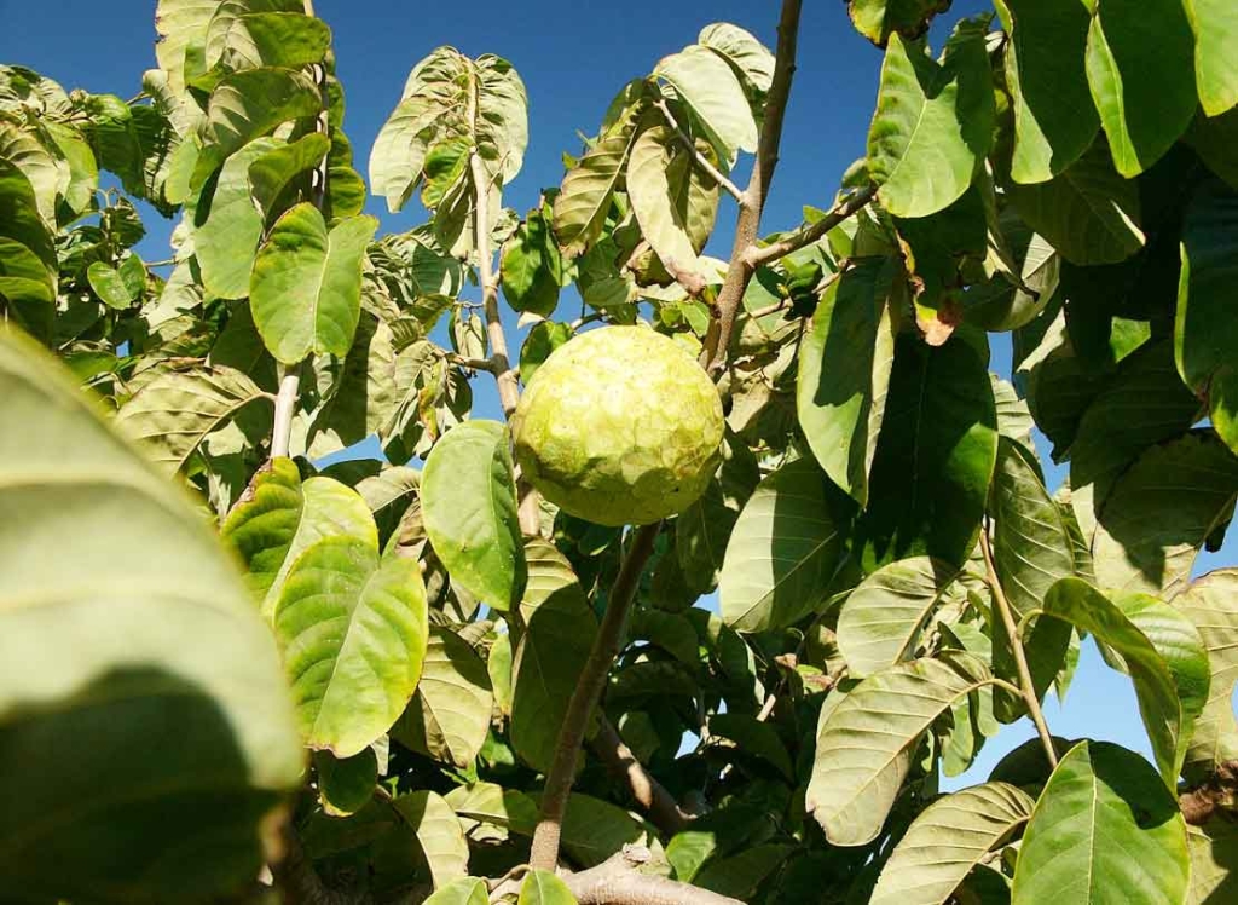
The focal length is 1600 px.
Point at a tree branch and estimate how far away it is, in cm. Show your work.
Location: (588, 698)
Opposite edges: (533, 866), (648, 524)
Apparent size = √((648 - 533)² + (866 - 524)²) = 361 px
Physical size ≈ 18.5 cm
Depth = focal length × physical size / apparent size = 1600 × 18.5 / 361 = 82.0 cm
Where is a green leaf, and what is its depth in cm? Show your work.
Location: (848, 373)
Opposite edges: (838, 485), (861, 261)
Apparent size = √((861 - 838)² + (485 - 261)²) = 225 px
Physical size ≈ 10.7 cm
Depth = focal length × physical size / apparent size = 1600 × 10.7 / 225 = 76.1 cm
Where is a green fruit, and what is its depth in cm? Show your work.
Location: (620, 426)
Opposite edges: (512, 426), (722, 426)
Apparent size = 722 - 512 = 210 px
Physical size ≈ 9.9 cm
Depth = focal length × physical size / apparent size = 1600 × 9.9 / 210 = 75.4 cm
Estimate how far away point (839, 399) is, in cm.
76.3
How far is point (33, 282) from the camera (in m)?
1.000
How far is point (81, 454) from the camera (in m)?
0.354
